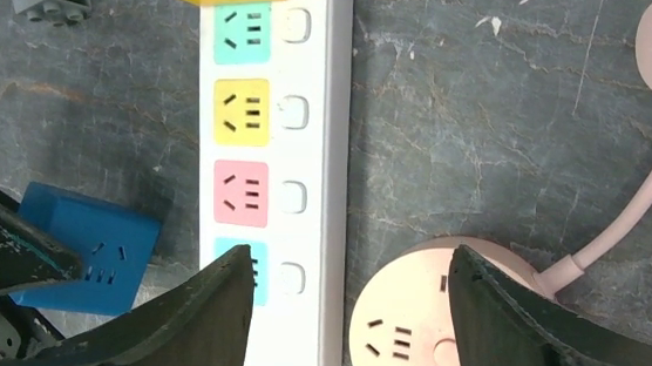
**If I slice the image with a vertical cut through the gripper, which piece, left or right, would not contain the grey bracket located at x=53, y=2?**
right

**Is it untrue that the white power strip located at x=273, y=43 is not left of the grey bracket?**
no

